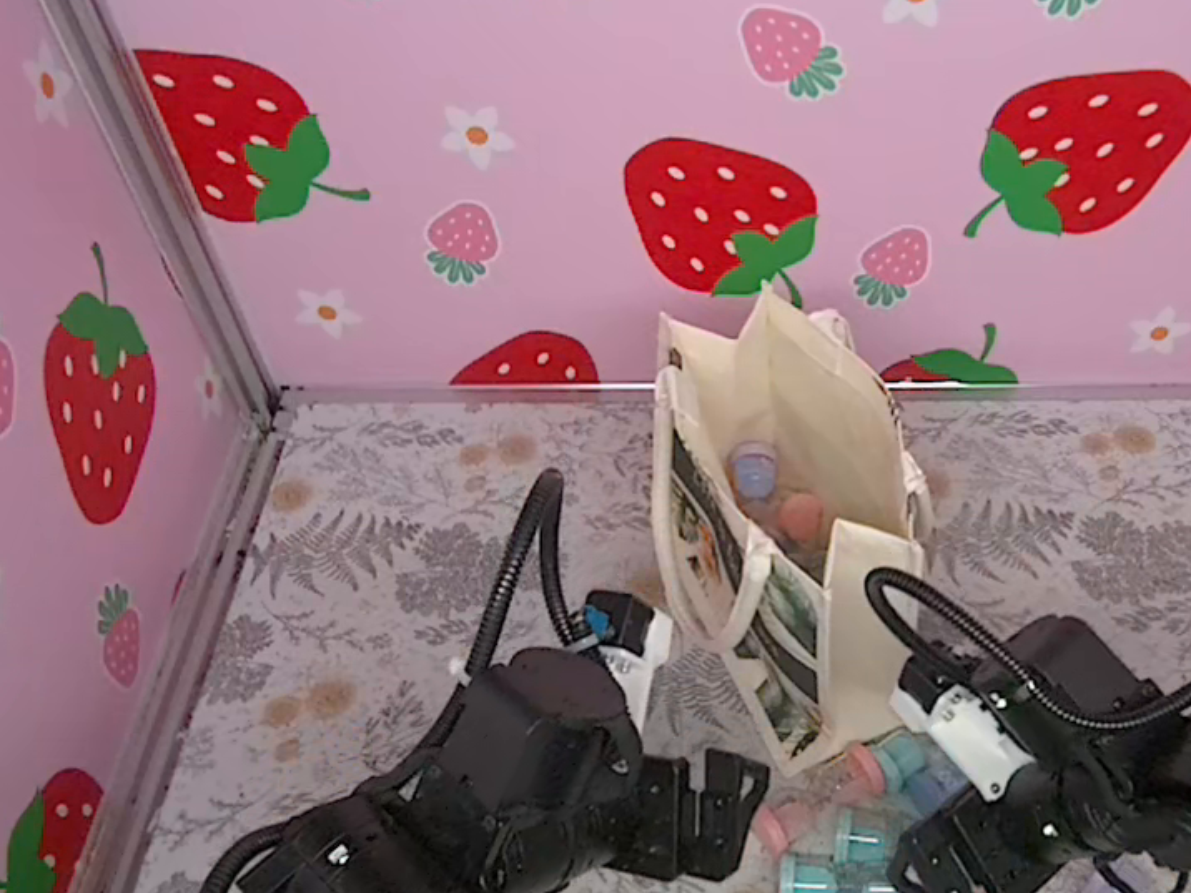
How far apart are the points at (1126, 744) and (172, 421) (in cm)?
89.0
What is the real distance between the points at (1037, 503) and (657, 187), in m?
0.459
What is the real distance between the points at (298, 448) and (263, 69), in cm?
36.5
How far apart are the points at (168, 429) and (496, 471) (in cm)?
28.9
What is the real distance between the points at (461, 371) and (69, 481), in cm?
40.3
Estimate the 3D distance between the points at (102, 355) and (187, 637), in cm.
27.0
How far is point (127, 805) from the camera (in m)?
1.002
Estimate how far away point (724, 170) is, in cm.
108.3
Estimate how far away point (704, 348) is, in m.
0.927
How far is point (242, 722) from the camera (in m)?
1.002
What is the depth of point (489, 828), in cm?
52.4
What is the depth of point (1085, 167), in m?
1.078
